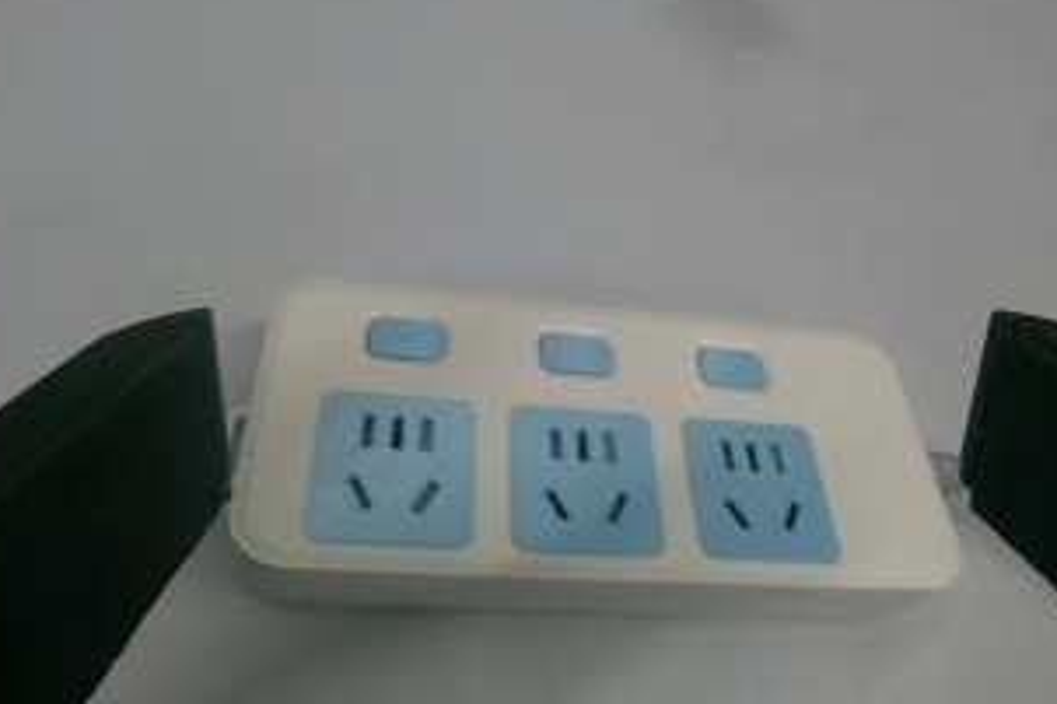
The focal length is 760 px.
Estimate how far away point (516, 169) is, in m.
0.268
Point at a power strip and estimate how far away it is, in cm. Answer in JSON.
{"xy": [579, 471], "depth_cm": 17.4}
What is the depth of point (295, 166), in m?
0.250
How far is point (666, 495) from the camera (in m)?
0.175
